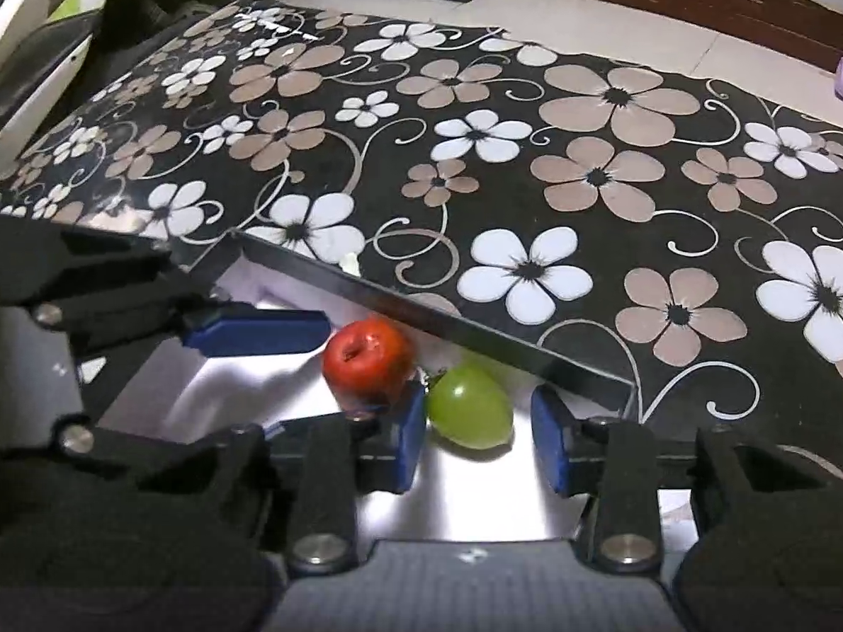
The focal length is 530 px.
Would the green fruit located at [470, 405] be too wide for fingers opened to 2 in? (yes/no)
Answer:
No.
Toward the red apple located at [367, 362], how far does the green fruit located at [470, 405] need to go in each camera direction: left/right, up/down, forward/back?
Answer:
1.4 in left, 0.5 in up and 0.2 in forward.
